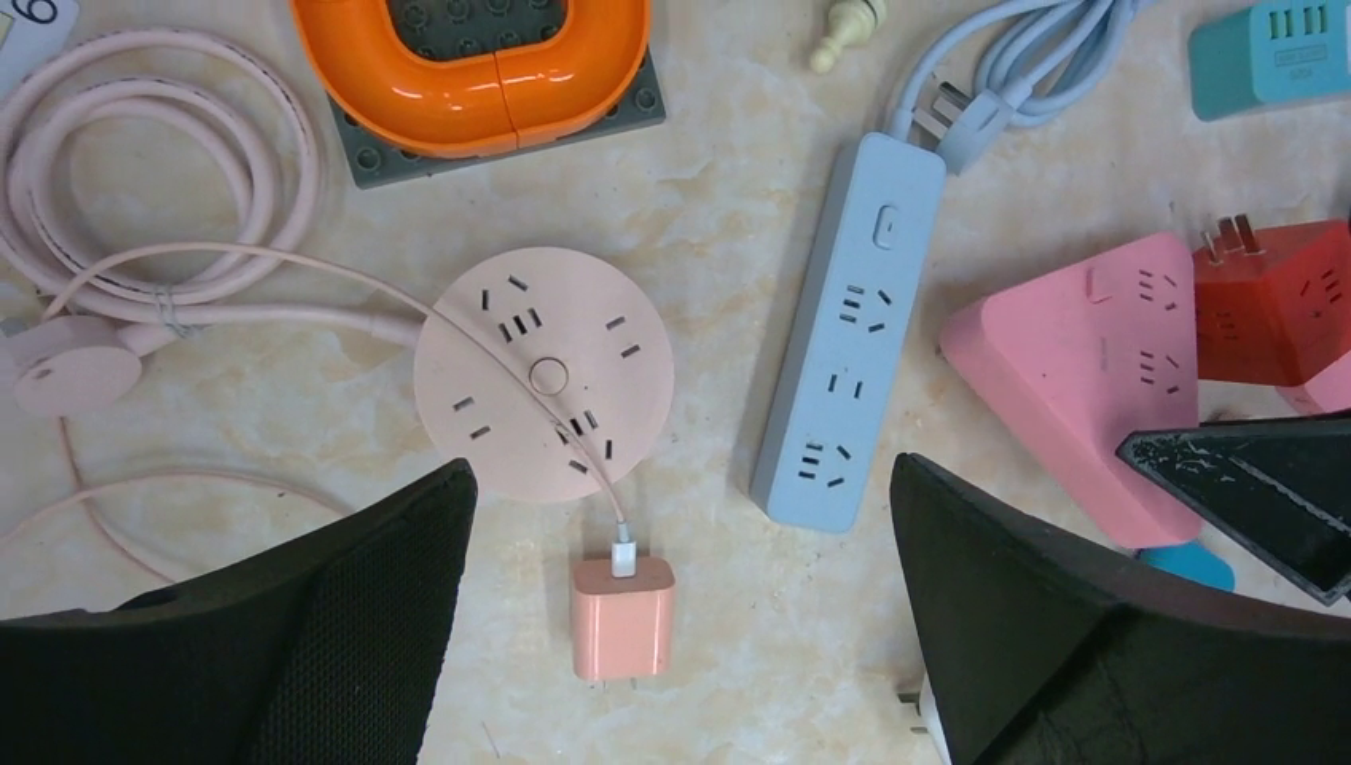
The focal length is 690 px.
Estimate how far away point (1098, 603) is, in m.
0.076
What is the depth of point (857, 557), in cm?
33.9
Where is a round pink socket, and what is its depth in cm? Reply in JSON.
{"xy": [542, 375], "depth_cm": 26.6}
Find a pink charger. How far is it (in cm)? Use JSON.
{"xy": [623, 615], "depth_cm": 28.0}
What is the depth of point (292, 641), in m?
0.076
